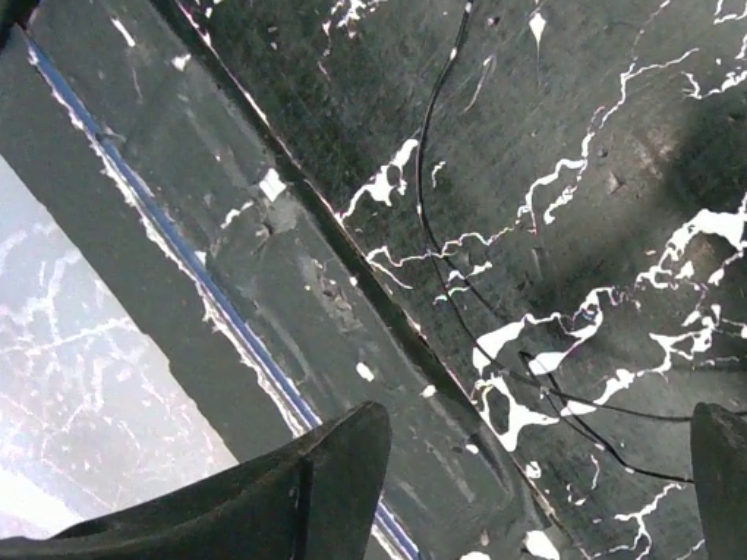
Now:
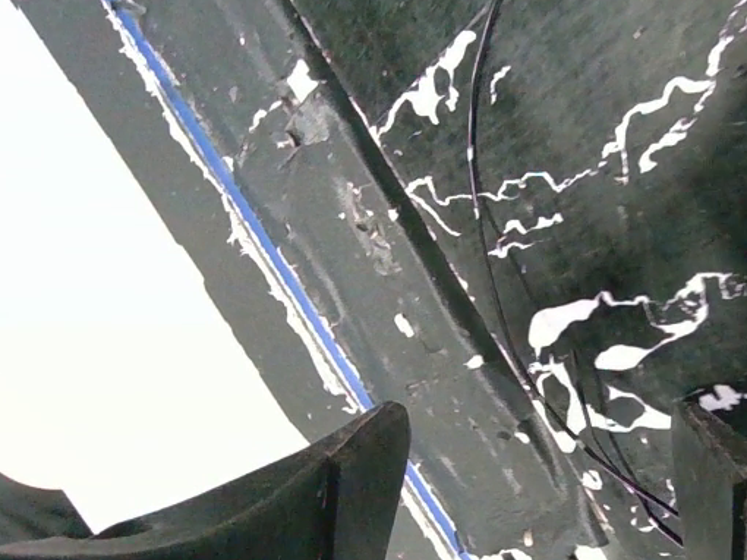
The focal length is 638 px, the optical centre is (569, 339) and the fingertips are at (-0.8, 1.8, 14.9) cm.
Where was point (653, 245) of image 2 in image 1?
[559, 274]
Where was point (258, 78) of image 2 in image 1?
[232, 185]
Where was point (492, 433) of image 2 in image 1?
[446, 451]
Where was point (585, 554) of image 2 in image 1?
[533, 542]
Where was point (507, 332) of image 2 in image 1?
[455, 359]
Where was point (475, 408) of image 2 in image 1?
[430, 431]
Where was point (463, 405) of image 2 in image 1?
[420, 431]
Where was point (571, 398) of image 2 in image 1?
[510, 403]
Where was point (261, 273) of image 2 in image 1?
[232, 345]
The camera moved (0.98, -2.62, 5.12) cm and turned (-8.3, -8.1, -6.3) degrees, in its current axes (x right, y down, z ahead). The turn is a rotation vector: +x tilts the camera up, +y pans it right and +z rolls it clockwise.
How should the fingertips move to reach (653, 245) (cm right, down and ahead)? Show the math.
Same point in image 1: (559, 274)
Lens distortion: small
With the camera's turn undone = (559, 274) rotated by (8.3, 8.1, 6.3) degrees = (663, 182)
Shift in y = 182 - 245 = -63 px
Pixels from centre = 182 - 339 = -157 px
Depth = (focal length × move down - pixels from centre × move ahead) / shift = (638 × (-2.62) - (-157) × 5.12) / (-63) = (-1671.56 - (-803.84)) / (-63) = -867.72 / (-63) = 13.8 cm
Right of the camera = (x - centre x) × depth / focal length = (653 - 569) × 13.8 / 638 = 1.8 cm
Down from the camera = (y - centre y) × depth / focal length = (245 - 339) × 13.8 / 638 = -2.0 cm
Offset = (right, down, depth) - fingertips = (1.8, -2.0, 13.8) - (-0.8, 1.8, 14.9) = (2.6, -3.8, -1.1) cm
Would the fingertips close on that exact spot? no
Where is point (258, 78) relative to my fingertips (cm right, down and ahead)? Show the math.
Same point in image 1: (232, 185)
Lens distortion: small
With the camera's turn undone = (232, 185) rotated by (8.3, 8.1, 6.3) degrees = (350, 64)
Shift in x = 350 - 258 = 92 px
Pixels from centre = 350 - 569 = -219 px
Depth = (focal length × move right - pixels from centre × move ahead) / shift = (638 × 0.98 - (-219) × 5.12) / 92 = (625.24 - (-1121.28)) / 92 = 1746.52 / 92 = 19.0 cm
Right of the camera = (x - centre x) × depth / focal length = (258 - 569) × 19.0 / 638 = -9.3 cm
Down from the camera = (y - centre y) × depth / focal length = (78 - 339) × 19.0 / 638 = -7.8 cm
Offset = (right, down, depth) - fingertips = (-9.3, -7.8, 19.0) - (-0.8, 1.8, 14.9) = (-8.5, -9.6, 4.1) cm
Would the fingertips close on that exact spot? no
